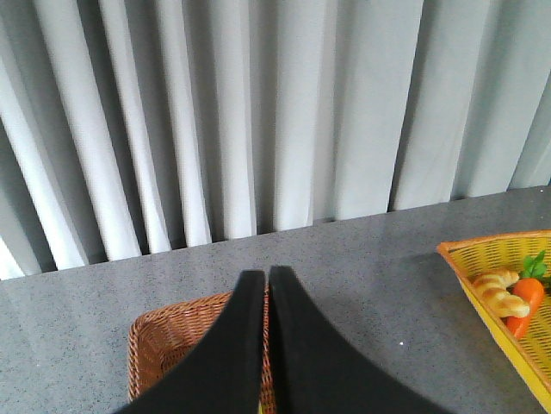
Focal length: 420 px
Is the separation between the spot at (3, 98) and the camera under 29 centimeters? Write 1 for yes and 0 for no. 0
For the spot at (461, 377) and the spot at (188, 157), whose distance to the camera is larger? When the spot at (461, 377) and the spot at (188, 157) are compared by camera distance, the farther is the spot at (188, 157).
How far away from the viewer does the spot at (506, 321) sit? The distance between the lens and the spot at (506, 321) is 64 centimeters.
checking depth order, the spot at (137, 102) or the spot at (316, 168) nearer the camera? Checking the spot at (137, 102) against the spot at (316, 168), the one with less depth is the spot at (137, 102).
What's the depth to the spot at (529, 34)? The spot at (529, 34) is at a depth of 76 centimeters.
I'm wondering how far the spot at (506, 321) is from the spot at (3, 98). The distance of the spot at (3, 98) from the spot at (506, 321) is about 79 centimeters.
